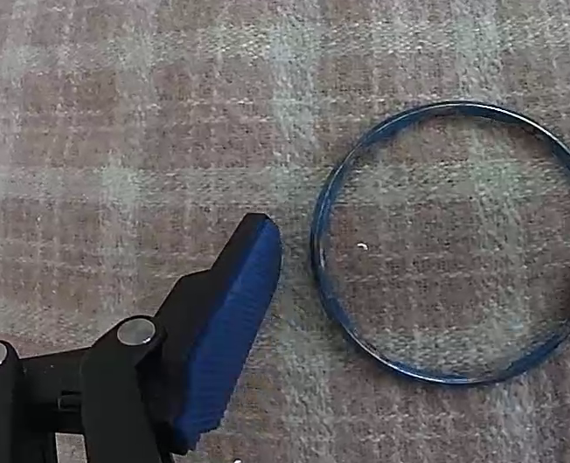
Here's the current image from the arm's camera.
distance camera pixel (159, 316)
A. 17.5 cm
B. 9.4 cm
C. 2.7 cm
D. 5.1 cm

B

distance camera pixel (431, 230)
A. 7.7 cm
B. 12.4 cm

B

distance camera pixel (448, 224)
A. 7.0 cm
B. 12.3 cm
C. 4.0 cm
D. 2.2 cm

B

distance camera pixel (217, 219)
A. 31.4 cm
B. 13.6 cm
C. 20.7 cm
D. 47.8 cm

B

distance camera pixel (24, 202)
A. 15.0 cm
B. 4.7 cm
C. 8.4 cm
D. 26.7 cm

A

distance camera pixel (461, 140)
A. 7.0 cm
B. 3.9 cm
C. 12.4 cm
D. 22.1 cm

C

